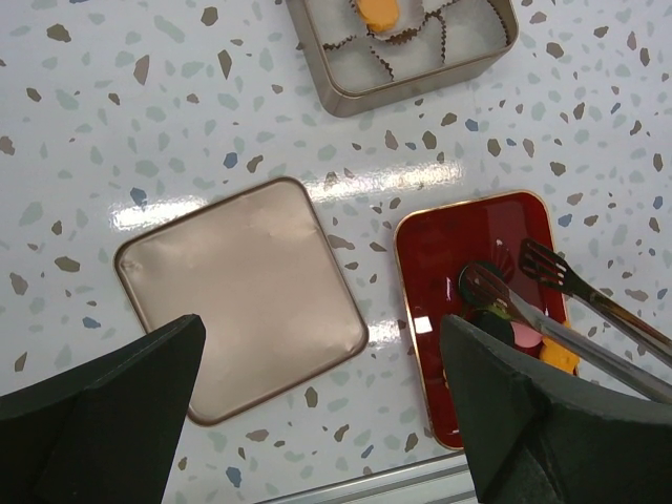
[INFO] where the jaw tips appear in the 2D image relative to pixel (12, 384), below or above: above
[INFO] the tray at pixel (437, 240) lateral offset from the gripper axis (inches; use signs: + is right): 4.1
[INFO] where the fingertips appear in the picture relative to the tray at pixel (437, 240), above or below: below
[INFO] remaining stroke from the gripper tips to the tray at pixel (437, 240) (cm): 20.5
